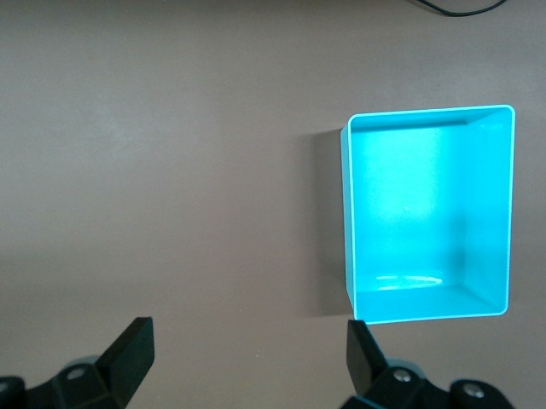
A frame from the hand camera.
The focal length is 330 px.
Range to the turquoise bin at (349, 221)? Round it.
53 centimeters.

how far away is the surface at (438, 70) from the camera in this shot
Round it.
56 centimeters.

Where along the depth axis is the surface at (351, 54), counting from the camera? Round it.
55 centimeters.

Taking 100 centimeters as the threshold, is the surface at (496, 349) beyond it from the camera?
No.

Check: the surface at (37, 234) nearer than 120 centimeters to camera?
Yes.

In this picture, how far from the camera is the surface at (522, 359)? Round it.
64 centimeters.

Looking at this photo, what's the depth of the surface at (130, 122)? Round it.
57 centimeters.

